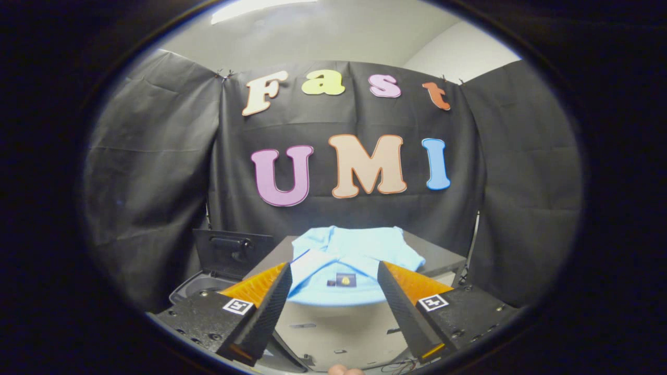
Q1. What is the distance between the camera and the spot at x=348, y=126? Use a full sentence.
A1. From the lens, the spot at x=348, y=126 is about 28.0 inches away.

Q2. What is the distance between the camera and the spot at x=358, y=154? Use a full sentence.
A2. From the lens, the spot at x=358, y=154 is about 27.6 inches away.

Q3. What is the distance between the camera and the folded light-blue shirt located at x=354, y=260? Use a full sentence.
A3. From the lens, the folded light-blue shirt located at x=354, y=260 is about 9.9 inches away.

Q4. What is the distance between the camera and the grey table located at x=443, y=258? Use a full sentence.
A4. From the lens, the grey table located at x=443, y=258 is about 10.3 inches away.

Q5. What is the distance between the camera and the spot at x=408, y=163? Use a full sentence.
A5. From the lens, the spot at x=408, y=163 is about 28.7 inches away.

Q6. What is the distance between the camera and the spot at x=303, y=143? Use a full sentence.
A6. From the lens, the spot at x=303, y=143 is about 28.0 inches away.

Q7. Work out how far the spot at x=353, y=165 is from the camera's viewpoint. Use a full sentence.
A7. In camera coordinates, the spot at x=353, y=165 has a depth of 27.8 inches.

